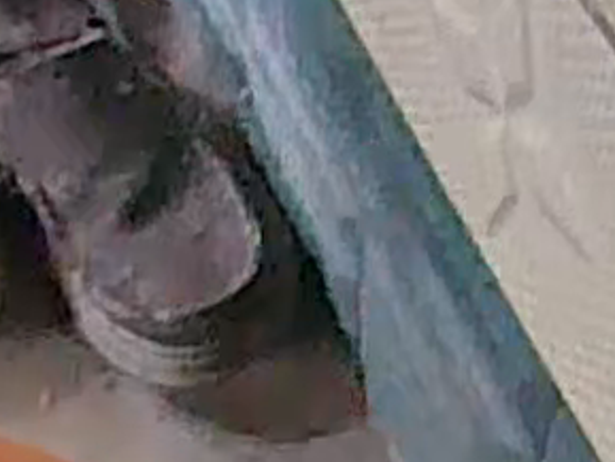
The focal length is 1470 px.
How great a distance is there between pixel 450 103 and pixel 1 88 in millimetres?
328

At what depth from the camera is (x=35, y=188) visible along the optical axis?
0.667 meters

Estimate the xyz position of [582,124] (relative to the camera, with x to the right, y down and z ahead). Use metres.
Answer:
(0.064, -0.025, 0.339)

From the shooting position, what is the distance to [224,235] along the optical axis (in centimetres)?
64.2

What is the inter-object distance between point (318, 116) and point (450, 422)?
13.0 centimetres

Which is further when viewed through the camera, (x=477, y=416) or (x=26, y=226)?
(x=26, y=226)

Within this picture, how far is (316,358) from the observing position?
0.657 metres

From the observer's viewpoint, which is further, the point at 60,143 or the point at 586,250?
the point at 60,143

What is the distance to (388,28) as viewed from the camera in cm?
45.9

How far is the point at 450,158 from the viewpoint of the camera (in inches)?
17.20

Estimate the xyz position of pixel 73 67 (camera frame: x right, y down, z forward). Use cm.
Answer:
(-10.9, -7.7, 69.9)

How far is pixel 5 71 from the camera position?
2.328 ft

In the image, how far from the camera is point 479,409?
1.557 feet

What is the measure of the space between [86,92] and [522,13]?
0.370 metres

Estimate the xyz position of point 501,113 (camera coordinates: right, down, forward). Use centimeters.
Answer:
(5.2, -3.1, 39.0)

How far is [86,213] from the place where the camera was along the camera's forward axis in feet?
2.169

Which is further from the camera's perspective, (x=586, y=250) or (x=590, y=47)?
(x=586, y=250)

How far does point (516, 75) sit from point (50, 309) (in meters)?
0.356

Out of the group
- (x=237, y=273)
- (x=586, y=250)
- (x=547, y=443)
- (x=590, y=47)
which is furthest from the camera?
(x=237, y=273)

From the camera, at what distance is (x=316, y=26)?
1.737 ft

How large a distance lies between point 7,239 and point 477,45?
33.9 centimetres

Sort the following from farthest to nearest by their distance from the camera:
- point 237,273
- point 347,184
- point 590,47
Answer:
point 237,273 > point 347,184 > point 590,47

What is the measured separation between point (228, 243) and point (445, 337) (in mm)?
171
